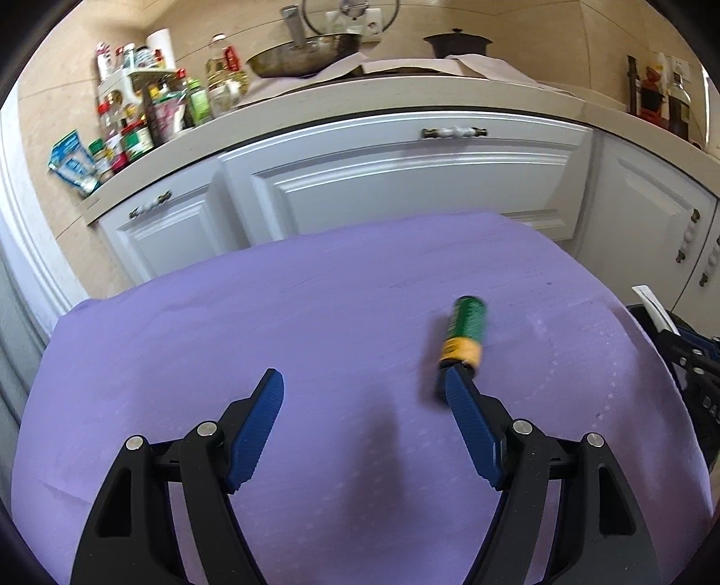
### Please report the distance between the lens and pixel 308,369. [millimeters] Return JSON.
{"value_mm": 174}

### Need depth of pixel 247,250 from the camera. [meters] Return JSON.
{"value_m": 0.292}

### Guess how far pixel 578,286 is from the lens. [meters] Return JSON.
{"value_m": 0.188}

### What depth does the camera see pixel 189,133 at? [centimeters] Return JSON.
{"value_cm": 34.6}

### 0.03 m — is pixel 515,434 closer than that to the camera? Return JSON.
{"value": false}

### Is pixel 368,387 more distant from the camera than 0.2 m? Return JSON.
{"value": false}

